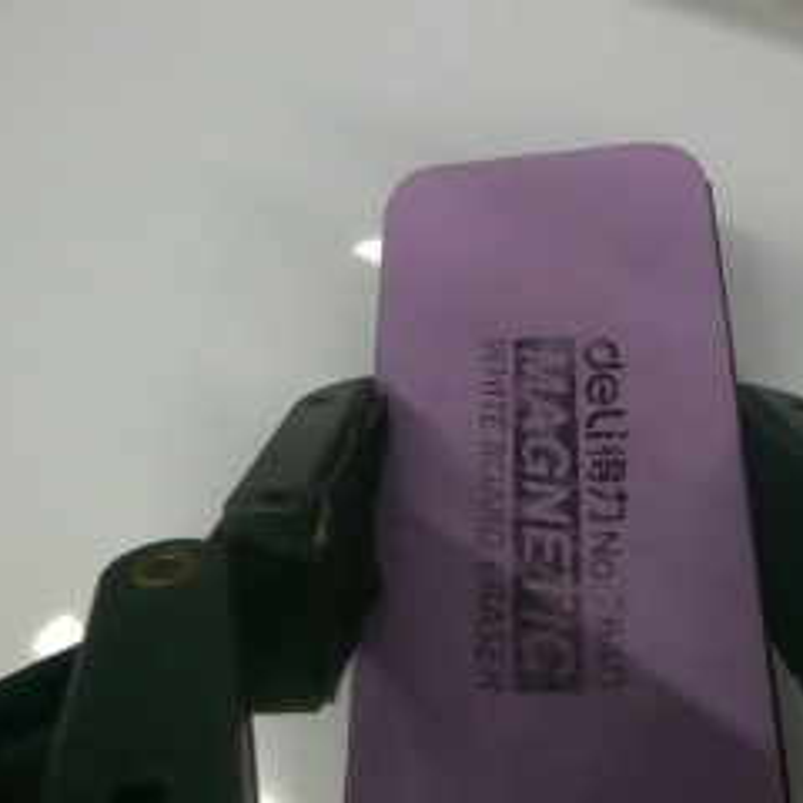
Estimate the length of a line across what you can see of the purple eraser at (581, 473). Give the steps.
Physical size ~ 4.2 cm
Endpoints: (386, 473), (741, 473)
Size in pixels = 741 - 386 = 355 px
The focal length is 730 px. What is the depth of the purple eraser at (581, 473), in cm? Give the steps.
Depth = focal length * physical size / size in pixels = 730 * 4.2 / 355 = 8.6 cm
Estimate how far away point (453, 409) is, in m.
0.091
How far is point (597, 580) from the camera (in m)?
0.082
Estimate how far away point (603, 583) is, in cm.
8.1
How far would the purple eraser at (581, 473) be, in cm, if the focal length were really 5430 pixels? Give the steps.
Depth = focal length * physical size / size in pixels = 5430 * 4.2 / 355 = 64.2 cm
